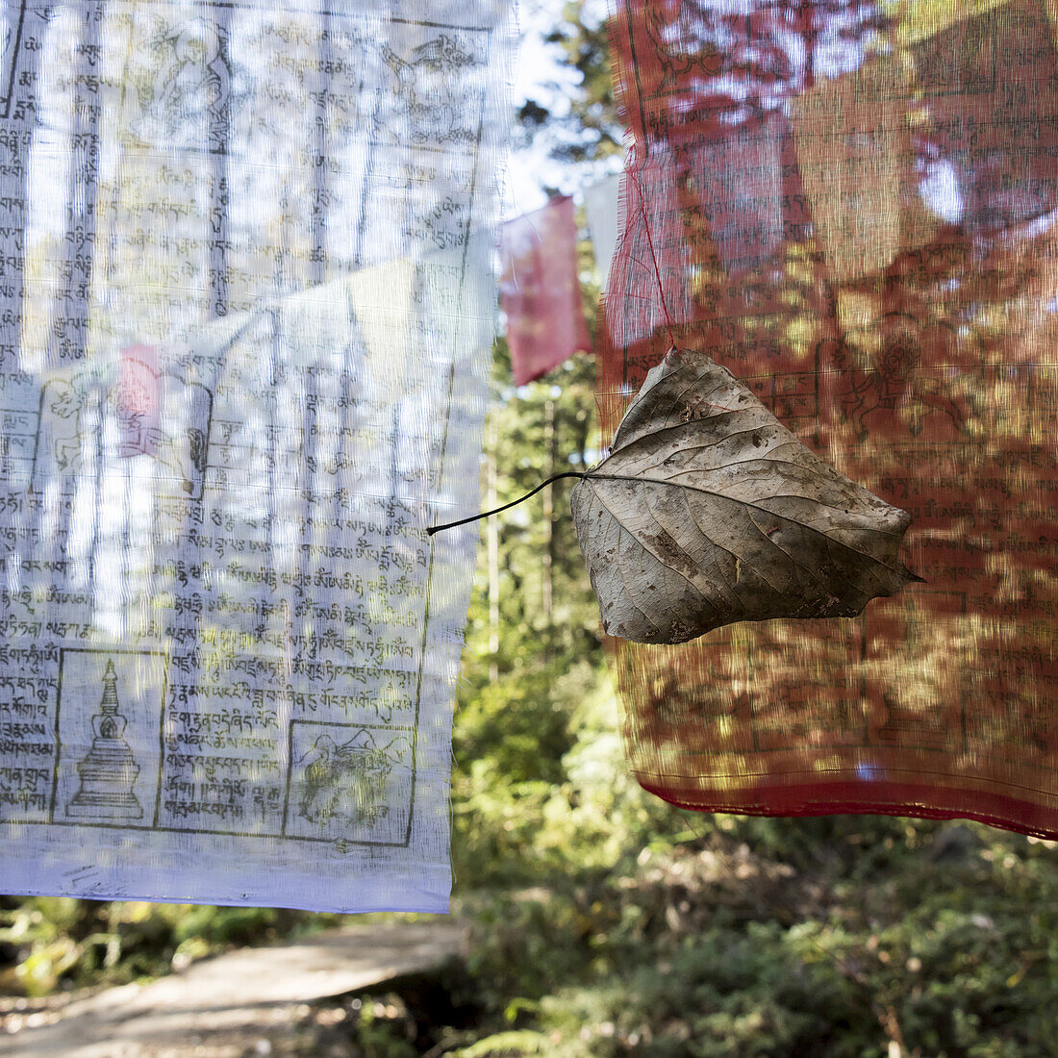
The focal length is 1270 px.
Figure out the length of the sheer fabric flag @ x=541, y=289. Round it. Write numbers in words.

twenty-eight centimetres

